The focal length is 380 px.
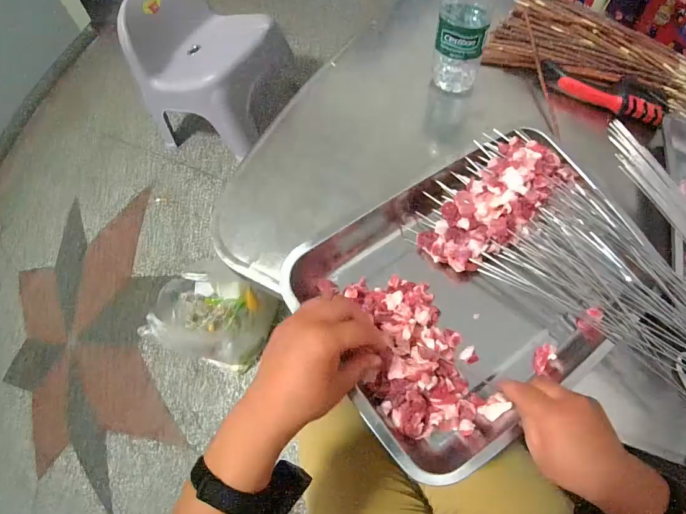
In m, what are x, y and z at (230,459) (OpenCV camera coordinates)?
(-0.088, 0.139, 0.237)

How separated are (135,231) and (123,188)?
21.7 centimetres

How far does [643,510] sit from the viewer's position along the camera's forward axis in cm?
17.4

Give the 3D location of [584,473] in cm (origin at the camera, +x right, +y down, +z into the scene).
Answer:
(16.6, 15.5, 19.8)

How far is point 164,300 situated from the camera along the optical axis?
840mm

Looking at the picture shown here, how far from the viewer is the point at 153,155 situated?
1.23 meters

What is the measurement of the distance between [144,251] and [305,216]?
33.70 inches

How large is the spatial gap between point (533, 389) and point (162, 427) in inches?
38.70

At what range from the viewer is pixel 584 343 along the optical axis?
31.6 centimetres

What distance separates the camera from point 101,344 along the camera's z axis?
3.179ft

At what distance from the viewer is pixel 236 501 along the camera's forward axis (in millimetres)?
231

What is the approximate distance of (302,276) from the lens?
0.42 meters

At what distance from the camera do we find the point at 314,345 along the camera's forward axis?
0.26 metres

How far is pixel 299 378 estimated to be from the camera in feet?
0.82

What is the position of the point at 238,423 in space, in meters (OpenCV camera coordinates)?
(-0.080, 0.115, 0.248)
